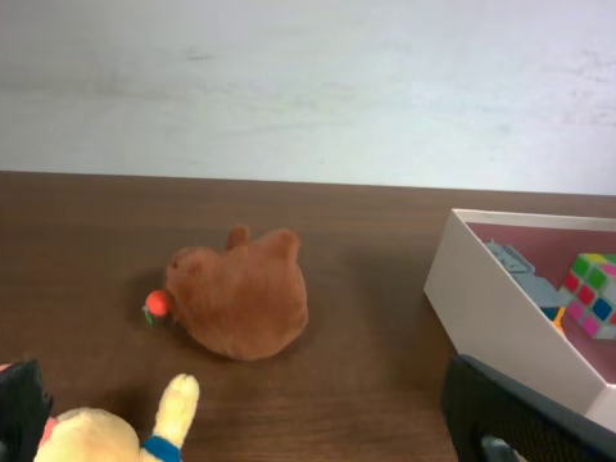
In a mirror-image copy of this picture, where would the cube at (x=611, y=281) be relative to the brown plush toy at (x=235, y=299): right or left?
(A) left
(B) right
(A)

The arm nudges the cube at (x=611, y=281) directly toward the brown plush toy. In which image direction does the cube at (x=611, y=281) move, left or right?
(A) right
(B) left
(B)

